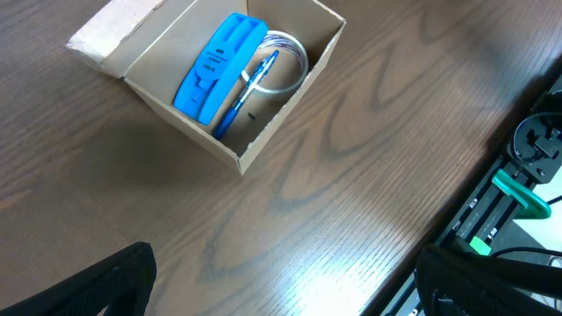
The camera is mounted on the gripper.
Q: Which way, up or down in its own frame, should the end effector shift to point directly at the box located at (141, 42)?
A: up
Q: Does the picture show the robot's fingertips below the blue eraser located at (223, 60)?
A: yes
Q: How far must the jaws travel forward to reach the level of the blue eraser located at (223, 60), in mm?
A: 282 millimetres
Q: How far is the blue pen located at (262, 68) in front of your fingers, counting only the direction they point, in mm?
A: 303 millimetres
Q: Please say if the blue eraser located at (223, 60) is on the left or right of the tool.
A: left
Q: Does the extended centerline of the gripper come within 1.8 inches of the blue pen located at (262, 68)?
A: yes
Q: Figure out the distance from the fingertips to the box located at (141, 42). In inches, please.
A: 11.1 inches
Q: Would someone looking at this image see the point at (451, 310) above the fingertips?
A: no
